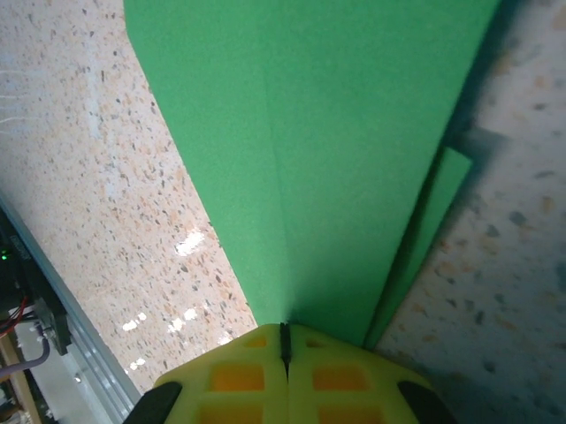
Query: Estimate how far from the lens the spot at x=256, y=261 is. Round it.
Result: about 9 cm
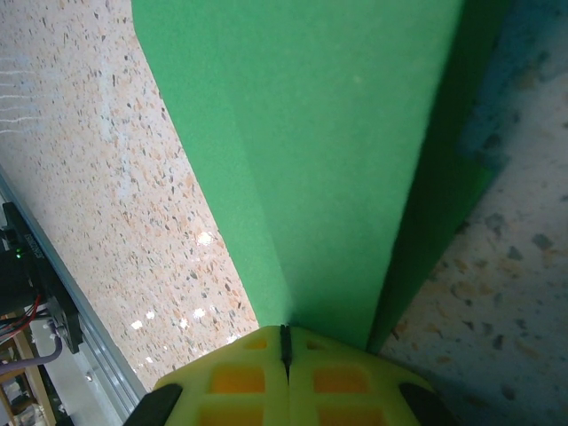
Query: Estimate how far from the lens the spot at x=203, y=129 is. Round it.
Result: about 9 cm
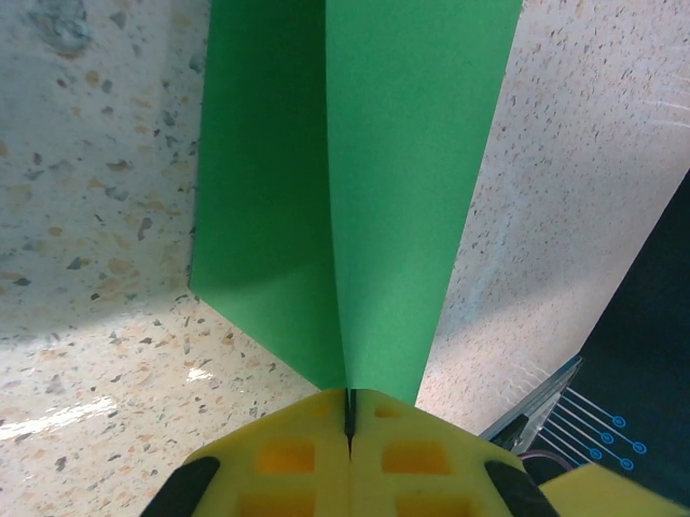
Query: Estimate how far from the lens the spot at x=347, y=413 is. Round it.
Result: about 8 cm
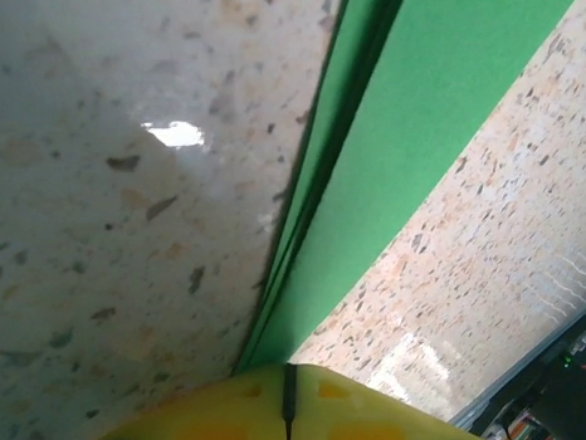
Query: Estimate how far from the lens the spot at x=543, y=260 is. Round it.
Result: about 20 cm
